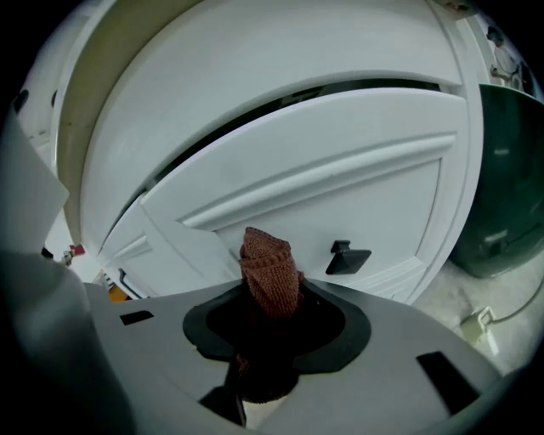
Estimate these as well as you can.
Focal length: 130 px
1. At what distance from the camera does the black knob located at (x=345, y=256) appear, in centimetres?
Close to 8.8cm.
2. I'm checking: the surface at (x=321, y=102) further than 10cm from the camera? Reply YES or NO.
NO
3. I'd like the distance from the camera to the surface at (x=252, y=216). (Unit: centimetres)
Roughly 8.0cm from the viewpoint.
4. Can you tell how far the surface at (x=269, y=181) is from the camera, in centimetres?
I'd estimate 6.9cm.
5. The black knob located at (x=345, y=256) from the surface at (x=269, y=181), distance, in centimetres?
approx 7.7cm
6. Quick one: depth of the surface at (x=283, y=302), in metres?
I'd estimate 0.073m.
